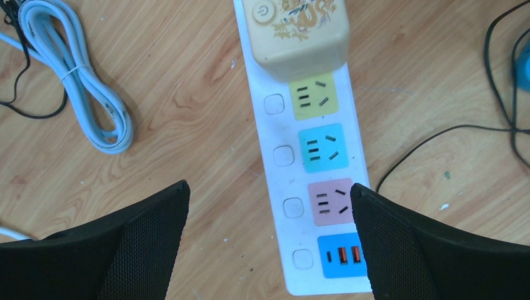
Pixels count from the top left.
What's the horizontal offset of the white plastic power strip @ x=299, y=234 from the tool tip in this view, in centimetres? -> 2.4 to the right
Given the gripper's current pointing direction, how far ahead of the fingertips is the white plastic power strip @ x=299, y=234, in centimetres? -> 0.7
